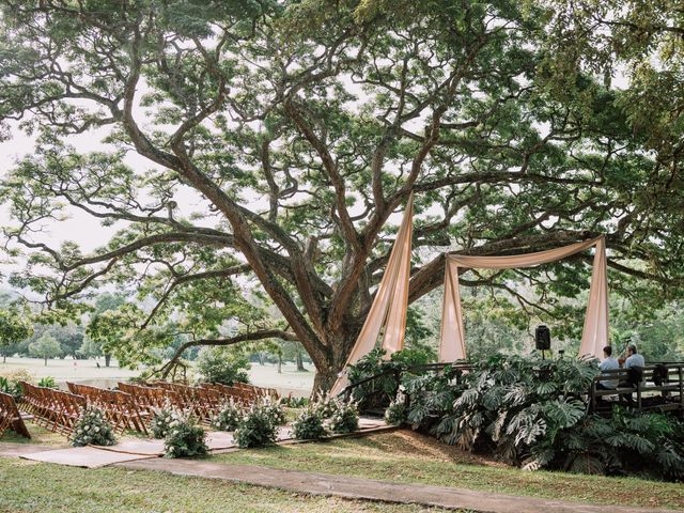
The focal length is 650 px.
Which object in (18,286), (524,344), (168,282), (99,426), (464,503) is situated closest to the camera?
(464,503)

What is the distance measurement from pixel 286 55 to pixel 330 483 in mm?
6752

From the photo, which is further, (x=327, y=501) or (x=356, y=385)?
(x=356, y=385)

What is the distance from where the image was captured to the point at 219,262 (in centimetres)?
1883

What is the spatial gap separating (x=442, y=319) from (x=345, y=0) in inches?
278

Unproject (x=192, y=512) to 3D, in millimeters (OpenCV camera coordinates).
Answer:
(-1257, 2159, 5496)

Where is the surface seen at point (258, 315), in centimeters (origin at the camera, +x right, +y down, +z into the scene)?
(-257, 182, 1998)

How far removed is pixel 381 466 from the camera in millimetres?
8258

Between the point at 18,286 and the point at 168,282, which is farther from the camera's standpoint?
the point at 168,282

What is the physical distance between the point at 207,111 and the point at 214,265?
7.07m

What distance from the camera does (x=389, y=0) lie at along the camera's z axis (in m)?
8.89

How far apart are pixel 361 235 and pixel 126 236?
7.21 meters

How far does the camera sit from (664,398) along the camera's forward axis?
1230 centimetres

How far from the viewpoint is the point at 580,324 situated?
19.1 metres

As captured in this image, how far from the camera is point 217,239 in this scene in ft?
50.3

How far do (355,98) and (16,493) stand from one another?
37.7ft

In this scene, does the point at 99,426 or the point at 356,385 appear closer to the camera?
the point at 99,426

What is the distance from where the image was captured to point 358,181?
18.0m

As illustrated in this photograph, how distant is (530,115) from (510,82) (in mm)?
1073

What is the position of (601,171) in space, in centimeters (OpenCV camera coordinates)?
(553, -181, 1390)

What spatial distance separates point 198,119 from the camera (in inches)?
501

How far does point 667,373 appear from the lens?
1213cm

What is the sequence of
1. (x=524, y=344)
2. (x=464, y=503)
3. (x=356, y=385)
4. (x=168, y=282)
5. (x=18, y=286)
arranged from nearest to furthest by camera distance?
1. (x=464, y=503)
2. (x=356, y=385)
3. (x=18, y=286)
4. (x=168, y=282)
5. (x=524, y=344)
